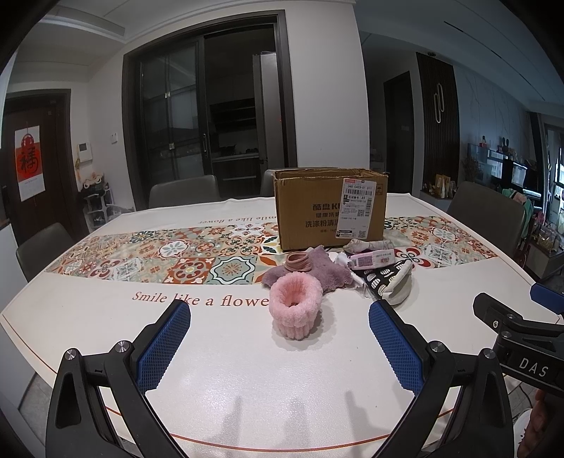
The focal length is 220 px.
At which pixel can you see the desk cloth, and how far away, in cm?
(201, 299), 32.7 cm

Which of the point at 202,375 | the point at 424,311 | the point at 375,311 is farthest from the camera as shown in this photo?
the point at 424,311

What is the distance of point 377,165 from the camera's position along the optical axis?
11.133ft

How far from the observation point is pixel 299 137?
150.3cm

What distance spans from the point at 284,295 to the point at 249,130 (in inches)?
145.15

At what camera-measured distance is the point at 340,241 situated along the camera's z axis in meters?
0.446

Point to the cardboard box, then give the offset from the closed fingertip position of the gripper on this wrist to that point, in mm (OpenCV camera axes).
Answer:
[307,211], offset (54, -88, 284)

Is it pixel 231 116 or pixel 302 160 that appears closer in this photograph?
pixel 302 160

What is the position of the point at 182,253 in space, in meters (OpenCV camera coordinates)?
(-0.232, 0.032, 0.483)

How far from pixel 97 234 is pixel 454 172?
142.53 inches

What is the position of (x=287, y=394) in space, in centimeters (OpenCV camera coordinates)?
(0.8, 15.8, 18.0)

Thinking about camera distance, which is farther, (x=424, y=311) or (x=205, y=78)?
(x=205, y=78)

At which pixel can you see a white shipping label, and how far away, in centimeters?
[358,208], 41.6 centimeters

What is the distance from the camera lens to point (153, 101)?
144.1 centimetres

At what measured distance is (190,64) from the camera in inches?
51.33

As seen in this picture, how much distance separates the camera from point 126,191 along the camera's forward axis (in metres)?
1.687

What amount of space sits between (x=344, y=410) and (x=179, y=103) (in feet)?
6.908

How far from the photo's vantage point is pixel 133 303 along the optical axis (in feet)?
1.028

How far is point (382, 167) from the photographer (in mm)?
3386

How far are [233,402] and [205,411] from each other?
3.2 cm
